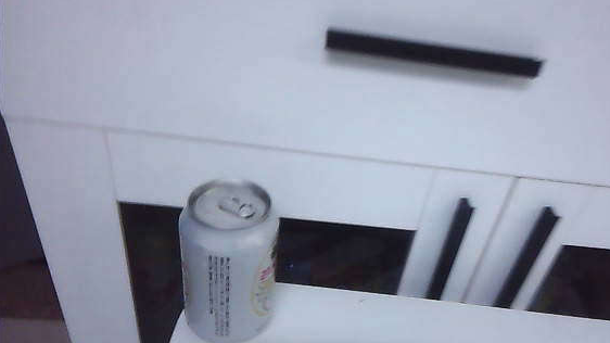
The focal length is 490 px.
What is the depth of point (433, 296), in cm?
47.7
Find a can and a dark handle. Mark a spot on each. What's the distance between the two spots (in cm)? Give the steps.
Can: at (228, 220), depth ≈ 30.8 cm
Dark handle: at (544, 226), depth ≈ 42.6 cm
Gap across the image ≈ 24.3 cm
Depth gap = 42.6 − 30.8 = 11.8 cm
Distance = √(gap across the image² + depth gap²) = √(24.3² + 11.8²) = 27.0 cm
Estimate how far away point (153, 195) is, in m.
0.403
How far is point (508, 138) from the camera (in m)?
0.382
